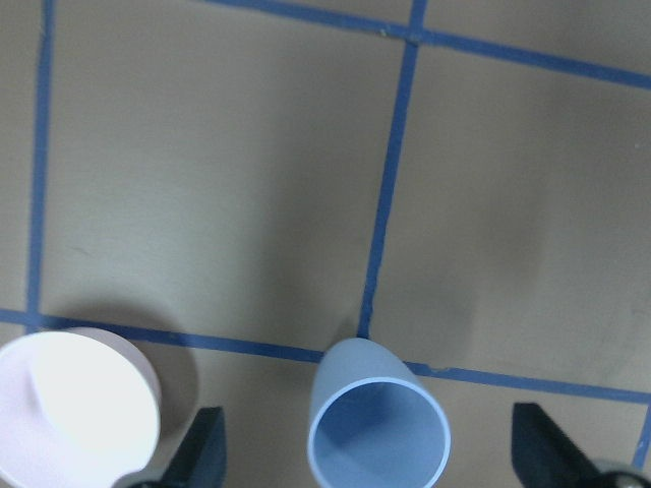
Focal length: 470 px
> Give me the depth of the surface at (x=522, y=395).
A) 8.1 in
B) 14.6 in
B
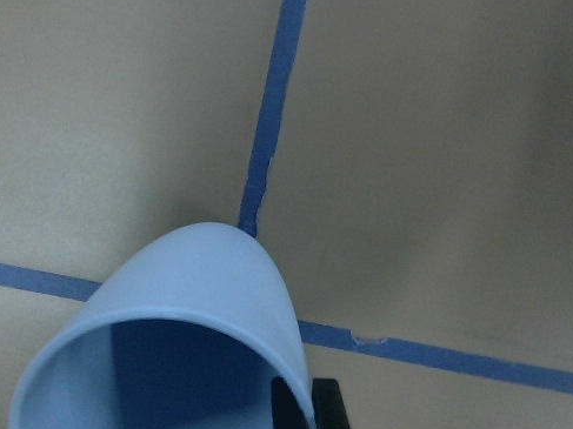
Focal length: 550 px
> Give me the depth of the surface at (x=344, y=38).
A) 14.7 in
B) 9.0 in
B
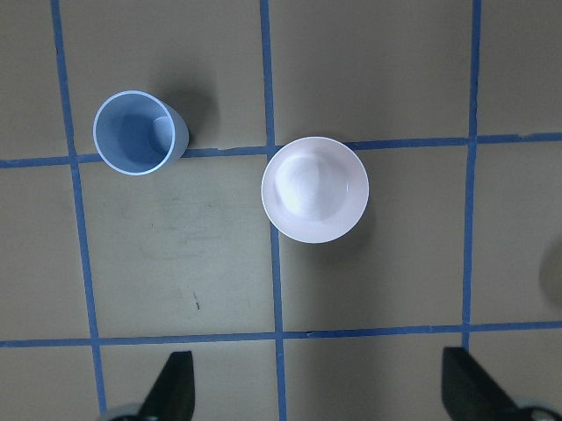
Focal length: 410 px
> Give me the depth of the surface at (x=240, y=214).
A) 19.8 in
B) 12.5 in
A
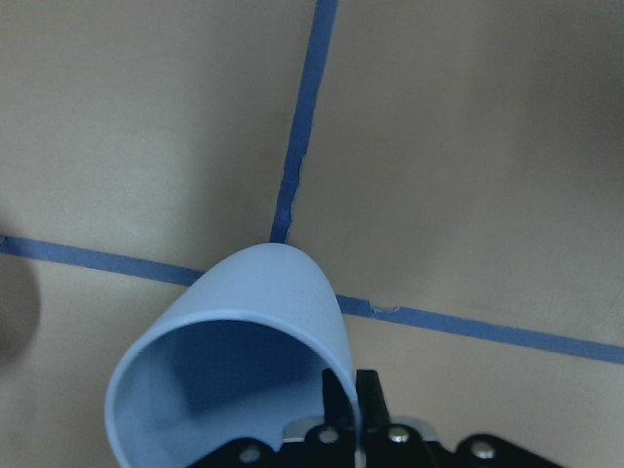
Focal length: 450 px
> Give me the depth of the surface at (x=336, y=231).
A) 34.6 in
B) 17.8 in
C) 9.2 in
C
